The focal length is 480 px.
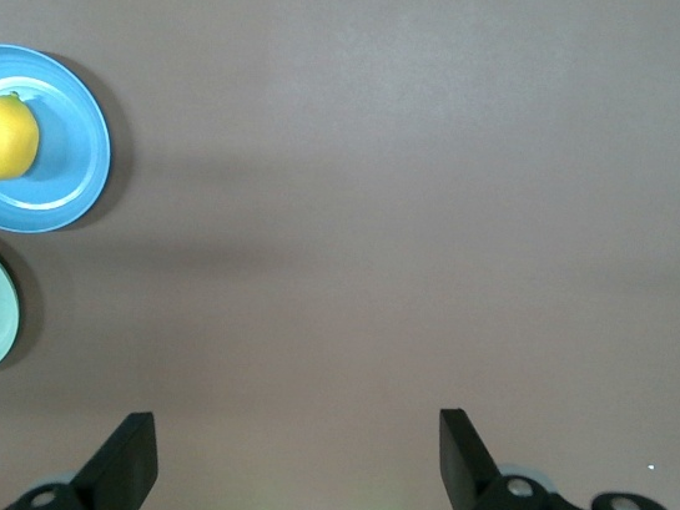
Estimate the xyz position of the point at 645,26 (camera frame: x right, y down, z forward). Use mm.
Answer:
(338, -253, 528)

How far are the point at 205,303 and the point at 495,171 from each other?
384 millimetres

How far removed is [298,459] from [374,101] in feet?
1.57

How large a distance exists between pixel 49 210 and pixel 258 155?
247mm

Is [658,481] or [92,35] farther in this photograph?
[658,481]

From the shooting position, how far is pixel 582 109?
0.55 meters

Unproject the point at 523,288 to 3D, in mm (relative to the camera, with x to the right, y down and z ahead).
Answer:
(230, 42, 610)

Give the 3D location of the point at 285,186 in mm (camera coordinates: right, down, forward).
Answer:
(-64, -80, 559)

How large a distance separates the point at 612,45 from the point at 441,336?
390 millimetres

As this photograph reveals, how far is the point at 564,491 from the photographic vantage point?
70.3cm

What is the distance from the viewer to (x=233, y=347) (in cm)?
61.3

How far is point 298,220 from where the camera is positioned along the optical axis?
0.57 meters

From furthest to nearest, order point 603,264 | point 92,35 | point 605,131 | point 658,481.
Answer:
point 658,481 → point 603,264 → point 605,131 → point 92,35

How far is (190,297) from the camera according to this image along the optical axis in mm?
591

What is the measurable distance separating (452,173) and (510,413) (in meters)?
0.34

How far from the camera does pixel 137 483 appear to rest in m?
0.14

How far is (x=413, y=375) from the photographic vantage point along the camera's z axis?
638mm

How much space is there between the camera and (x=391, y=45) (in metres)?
0.52

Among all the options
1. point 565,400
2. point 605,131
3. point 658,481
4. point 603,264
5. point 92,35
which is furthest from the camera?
point 658,481

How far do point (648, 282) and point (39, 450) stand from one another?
0.83m

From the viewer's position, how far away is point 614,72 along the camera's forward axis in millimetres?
540

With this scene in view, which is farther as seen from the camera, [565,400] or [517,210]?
[565,400]

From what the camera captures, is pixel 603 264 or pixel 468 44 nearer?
pixel 468 44
